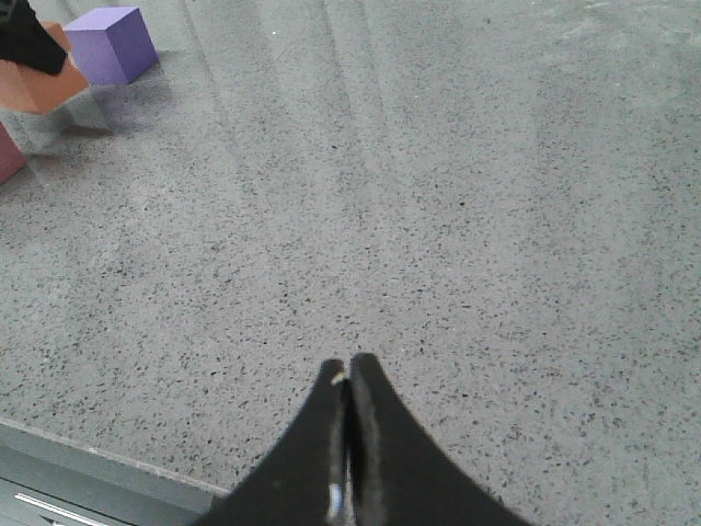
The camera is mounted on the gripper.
What's the camera depth reading for point (487, 186)?
a. 179 millimeters
b. 350 millimeters
c. 92 millimeters
d. 681 millimeters
Answer: b.
I need to know which of point (399, 61) and point (10, 328) is farther from the camera.
a. point (399, 61)
b. point (10, 328)
Answer: a.
Of point (661, 404) and point (66, 186), which has the smaller depth?
a. point (66, 186)
b. point (661, 404)
Answer: b.
Can you estimate how far point (399, 61) is from point (66, 186)?
a. 315 millimeters
b. 149 millimeters
c. 666 millimeters
Answer: a.
depth of point (311, 420)
a. 48 millimeters
b. 86 millimeters
Answer: b.
Depth to point (475, 418), please.
a. 233 millimeters
b. 124 millimeters
c. 435 millimeters
Answer: a.
